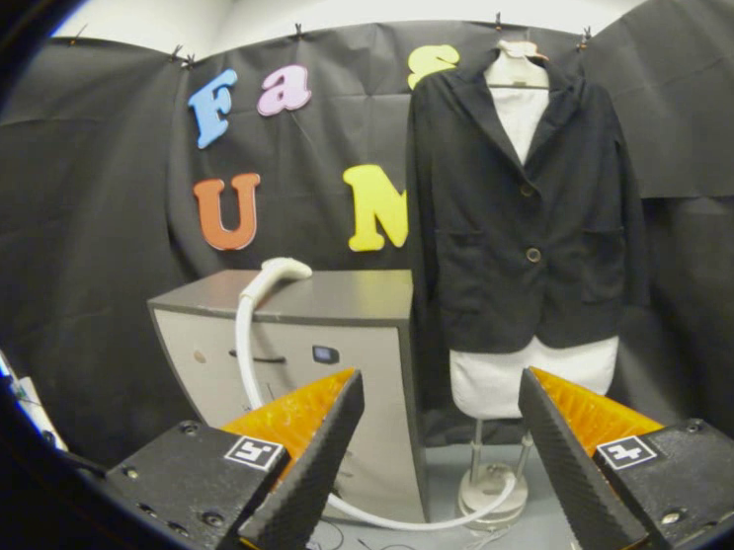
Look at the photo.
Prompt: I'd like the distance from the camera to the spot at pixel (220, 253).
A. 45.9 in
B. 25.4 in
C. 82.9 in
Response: A

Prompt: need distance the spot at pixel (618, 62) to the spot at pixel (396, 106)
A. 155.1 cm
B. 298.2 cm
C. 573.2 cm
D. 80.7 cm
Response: D

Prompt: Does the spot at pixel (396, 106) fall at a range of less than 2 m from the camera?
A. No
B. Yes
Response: B

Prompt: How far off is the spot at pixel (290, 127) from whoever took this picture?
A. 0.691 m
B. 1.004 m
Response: B

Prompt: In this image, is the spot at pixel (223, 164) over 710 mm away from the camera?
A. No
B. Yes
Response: B

